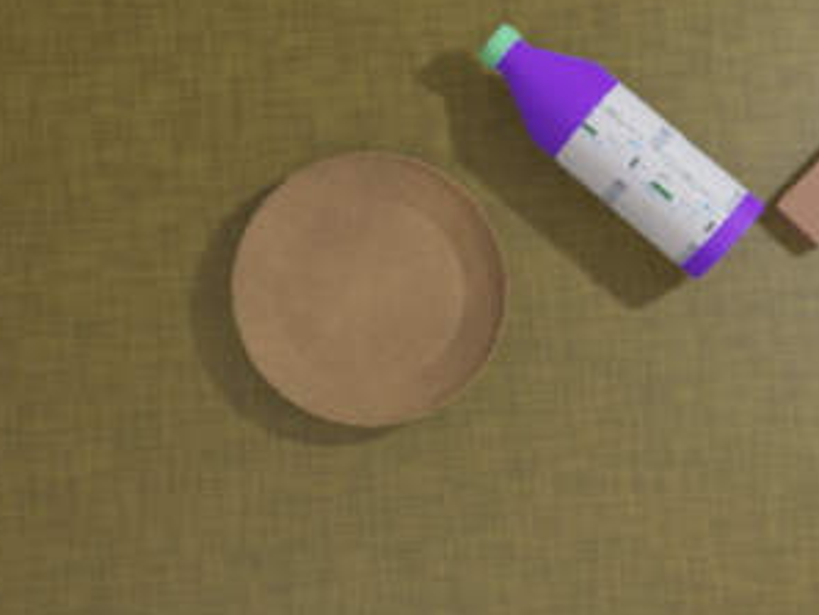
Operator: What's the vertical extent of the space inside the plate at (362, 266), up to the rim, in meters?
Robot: about 0.020 metres
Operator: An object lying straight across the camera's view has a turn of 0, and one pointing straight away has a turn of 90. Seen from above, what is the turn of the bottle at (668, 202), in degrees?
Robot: about 41 deg
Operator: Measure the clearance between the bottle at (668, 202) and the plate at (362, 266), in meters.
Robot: about 0.058 metres
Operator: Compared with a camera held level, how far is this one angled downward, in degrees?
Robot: about 81 deg
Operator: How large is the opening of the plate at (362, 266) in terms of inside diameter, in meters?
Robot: about 0.190 metres
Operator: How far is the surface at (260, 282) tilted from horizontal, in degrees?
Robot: about 30 deg
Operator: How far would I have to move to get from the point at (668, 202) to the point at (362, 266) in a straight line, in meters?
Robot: about 0.217 metres
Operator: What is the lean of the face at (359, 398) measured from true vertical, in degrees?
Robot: about 61 deg
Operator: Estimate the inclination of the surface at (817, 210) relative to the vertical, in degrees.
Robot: about 90 deg
